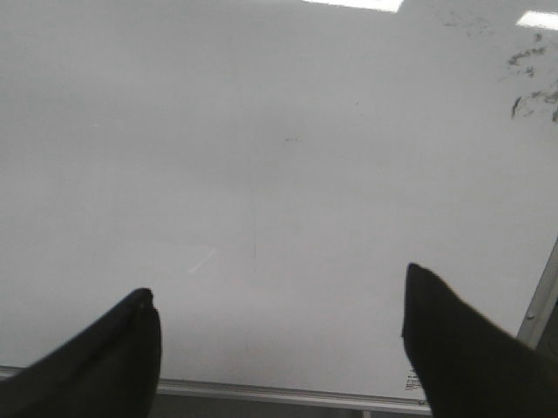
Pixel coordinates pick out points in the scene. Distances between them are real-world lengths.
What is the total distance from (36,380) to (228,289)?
303 millimetres

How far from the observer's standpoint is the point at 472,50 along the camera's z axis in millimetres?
287

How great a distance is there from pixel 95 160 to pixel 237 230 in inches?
4.71

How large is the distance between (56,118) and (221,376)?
10.67 inches

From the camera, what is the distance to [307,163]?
32.2cm

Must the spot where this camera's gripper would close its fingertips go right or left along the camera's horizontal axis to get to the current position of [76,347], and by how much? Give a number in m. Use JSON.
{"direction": "left", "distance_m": 0.041}

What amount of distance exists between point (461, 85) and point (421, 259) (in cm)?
14.0

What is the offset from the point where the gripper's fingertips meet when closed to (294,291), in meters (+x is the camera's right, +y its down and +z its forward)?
(0.012, 0.048, 0.255)

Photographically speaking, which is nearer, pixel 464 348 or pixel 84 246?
pixel 464 348

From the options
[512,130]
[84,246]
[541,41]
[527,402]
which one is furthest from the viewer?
[84,246]

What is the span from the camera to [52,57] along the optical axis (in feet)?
0.965

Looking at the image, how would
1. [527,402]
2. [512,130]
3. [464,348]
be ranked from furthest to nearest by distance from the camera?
1. [512,130]
2. [464,348]
3. [527,402]

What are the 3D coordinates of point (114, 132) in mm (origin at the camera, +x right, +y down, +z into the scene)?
(-118, -48, 315)

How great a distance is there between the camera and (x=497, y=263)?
0.355 metres

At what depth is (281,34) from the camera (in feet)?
0.935

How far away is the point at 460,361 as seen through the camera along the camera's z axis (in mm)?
86

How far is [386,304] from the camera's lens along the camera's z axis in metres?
0.375

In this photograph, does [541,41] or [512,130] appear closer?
[541,41]

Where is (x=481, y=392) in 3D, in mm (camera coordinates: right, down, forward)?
(37, 35, 77)

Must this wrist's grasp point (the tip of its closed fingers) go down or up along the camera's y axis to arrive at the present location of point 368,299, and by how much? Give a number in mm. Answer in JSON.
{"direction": "down", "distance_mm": 55}

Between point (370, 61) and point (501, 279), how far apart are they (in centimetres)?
21.5

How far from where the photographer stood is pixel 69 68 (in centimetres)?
29.7

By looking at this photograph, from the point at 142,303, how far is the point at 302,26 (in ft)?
0.763

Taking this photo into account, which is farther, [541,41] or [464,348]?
[541,41]

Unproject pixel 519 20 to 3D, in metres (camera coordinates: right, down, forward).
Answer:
(0.156, -0.115, 0.279)

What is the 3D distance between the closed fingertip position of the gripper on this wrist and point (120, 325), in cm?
4.4

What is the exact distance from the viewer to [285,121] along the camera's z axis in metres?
0.309
